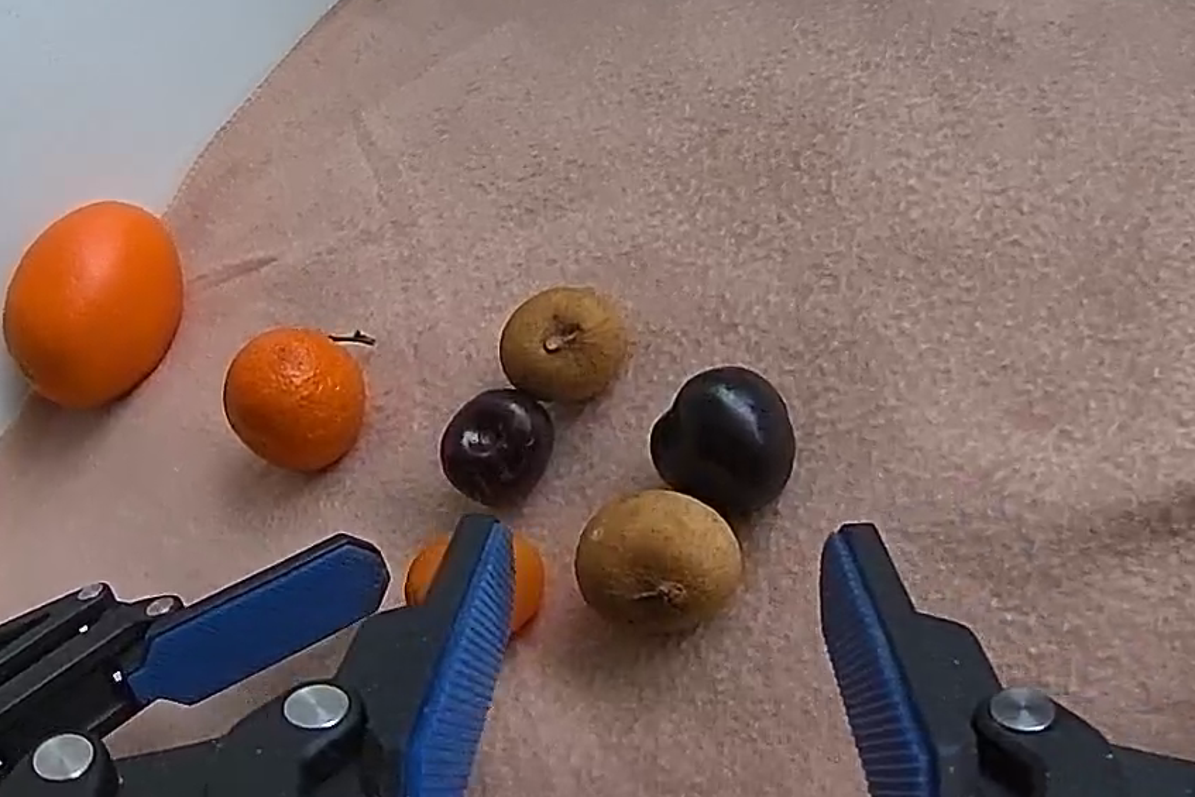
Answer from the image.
Operator: Check whether the brown kiwi-like fruit seen at (655, 562) measures more than 0.05 m from side to side. (Y/N)
Robot: N
Operator: distance from camera to the big orange seen at (91, 313)? [metres]
Robot: 0.243
Operator: If I drew a straight line from the brown kiwi-like fruit seen at (655, 562) to the big orange seen at (91, 313), how long would it be? [metres]
Robot: 0.217
